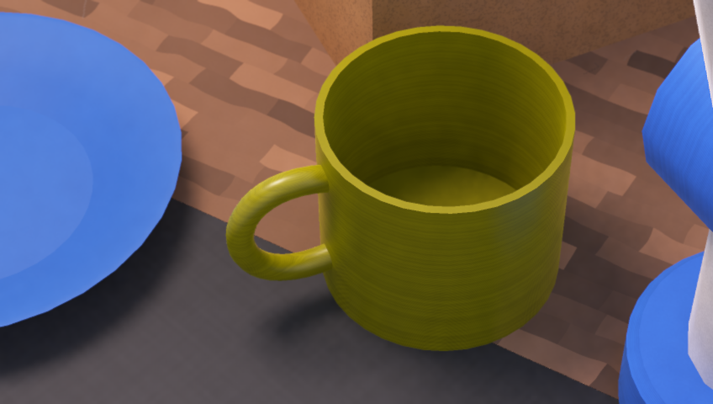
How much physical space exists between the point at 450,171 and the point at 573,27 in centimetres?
8.7

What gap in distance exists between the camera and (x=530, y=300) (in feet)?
2.01

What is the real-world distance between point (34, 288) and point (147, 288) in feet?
0.14

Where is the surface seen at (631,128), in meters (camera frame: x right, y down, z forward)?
(0.112, -0.030, 0.685)

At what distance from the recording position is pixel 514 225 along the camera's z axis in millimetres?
570

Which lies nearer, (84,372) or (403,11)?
(84,372)

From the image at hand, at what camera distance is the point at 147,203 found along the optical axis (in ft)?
2.09

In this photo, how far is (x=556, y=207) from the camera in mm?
587

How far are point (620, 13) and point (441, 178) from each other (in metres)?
0.11

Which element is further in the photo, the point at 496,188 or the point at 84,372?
the point at 496,188

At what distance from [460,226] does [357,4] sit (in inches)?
5.18

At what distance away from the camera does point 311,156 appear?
0.68 m

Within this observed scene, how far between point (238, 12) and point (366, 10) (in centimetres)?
10.3

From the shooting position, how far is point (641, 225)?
0.65m

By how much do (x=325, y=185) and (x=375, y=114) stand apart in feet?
0.20

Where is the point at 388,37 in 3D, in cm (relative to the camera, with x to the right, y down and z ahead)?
(1.2, -6.0, 61.2)

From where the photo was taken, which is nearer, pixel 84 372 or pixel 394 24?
pixel 84 372

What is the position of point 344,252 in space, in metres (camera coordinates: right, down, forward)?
(-0.004, 0.018, 0.598)

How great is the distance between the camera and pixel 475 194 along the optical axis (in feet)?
2.16

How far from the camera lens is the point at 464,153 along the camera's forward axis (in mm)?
660

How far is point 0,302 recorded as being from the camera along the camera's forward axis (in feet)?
2.02
